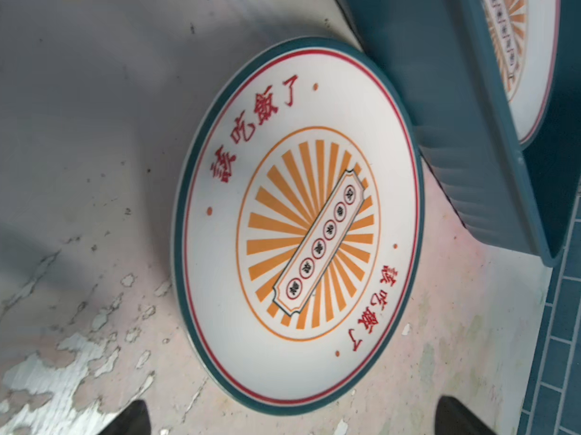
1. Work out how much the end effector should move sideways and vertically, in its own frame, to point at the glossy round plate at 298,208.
right 0.6 centimetres and up 2.1 centimetres
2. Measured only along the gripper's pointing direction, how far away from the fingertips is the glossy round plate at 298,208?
9.5 centimetres
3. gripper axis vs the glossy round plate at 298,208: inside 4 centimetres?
yes
